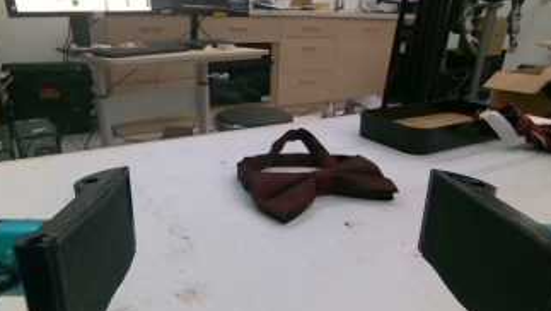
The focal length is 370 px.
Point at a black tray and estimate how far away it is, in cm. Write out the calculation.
Location: (388, 129)
Endpoints: (362, 135), (484, 122)
Size in the image = sqrt((484 - 362)**2 + (135 - 122)**2) = 123 px
Actual size ~ 14.0 cm
Distance from the camera = focal length * actual size / size in the image = 370 * 14.0 / 123 = 42.1 cm
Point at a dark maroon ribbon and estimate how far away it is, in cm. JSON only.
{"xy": [350, 176], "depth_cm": 30.4}
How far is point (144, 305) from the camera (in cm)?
19.0
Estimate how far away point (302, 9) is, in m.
2.940
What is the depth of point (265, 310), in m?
0.187
